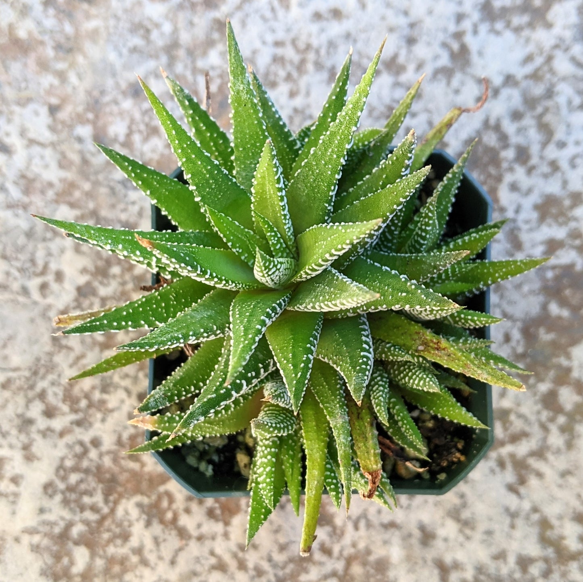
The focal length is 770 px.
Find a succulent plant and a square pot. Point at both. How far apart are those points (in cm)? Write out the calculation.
Succulent plant: at (302, 291), depth ~ 16.9 cm
Square pot: at (479, 401), depth ~ 22.0 cm
Difference in the image plane ~ 6.0 cm
Depth difference = 22.0 - 16.9 = 5.1 cm
Distance = sqrt(difference in the image plane**2 + depth difference**2) = sqrt(6.0**2 + 5.1**2) = 7.9 cm
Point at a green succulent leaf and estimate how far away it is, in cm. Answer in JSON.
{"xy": [327, 160], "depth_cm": 16.6}
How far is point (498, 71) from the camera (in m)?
0.27
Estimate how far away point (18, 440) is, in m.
0.27
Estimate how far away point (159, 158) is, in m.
0.28
